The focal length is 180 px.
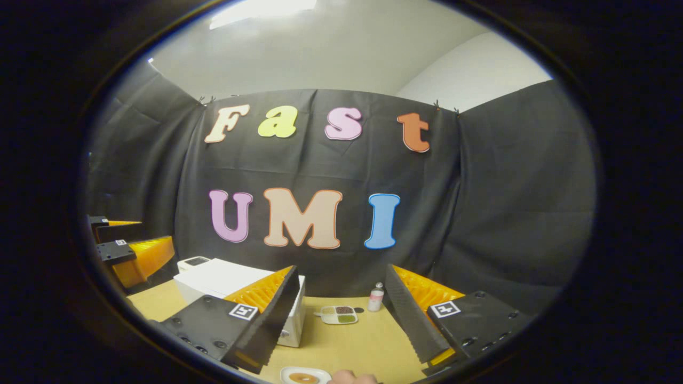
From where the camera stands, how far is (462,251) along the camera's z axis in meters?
0.685

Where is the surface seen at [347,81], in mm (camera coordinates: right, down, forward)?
(58, -1611, 1671)

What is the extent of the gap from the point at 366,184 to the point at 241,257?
0.755 m

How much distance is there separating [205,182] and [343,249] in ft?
2.745

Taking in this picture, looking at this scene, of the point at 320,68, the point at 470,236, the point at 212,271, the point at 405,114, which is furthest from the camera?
the point at 320,68

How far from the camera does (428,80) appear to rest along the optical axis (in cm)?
117.6

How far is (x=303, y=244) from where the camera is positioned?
742 mm

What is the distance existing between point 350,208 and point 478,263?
71.5 centimetres

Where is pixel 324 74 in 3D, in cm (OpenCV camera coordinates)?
(-21.7, -163.4, 154.5)

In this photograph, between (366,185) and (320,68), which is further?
(320,68)

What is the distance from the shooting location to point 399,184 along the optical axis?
80.6cm

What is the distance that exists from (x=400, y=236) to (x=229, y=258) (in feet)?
2.974

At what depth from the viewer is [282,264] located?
0.727m

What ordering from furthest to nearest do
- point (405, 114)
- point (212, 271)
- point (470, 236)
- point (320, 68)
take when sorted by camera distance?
point (320, 68) > point (405, 114) > point (470, 236) > point (212, 271)

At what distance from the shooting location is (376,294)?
624 millimetres

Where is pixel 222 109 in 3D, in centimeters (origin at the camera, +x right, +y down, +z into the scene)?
(-74.2, -60.5, 73.1)

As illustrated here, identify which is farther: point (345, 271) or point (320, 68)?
point (320, 68)

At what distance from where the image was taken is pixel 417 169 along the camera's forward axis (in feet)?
2.704

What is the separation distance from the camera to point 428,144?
825 millimetres

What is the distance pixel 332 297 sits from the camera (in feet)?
2.441

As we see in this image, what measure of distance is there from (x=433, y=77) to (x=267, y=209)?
1.867 meters

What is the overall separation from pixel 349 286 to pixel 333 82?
2.336 meters

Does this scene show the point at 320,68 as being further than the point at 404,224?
Yes
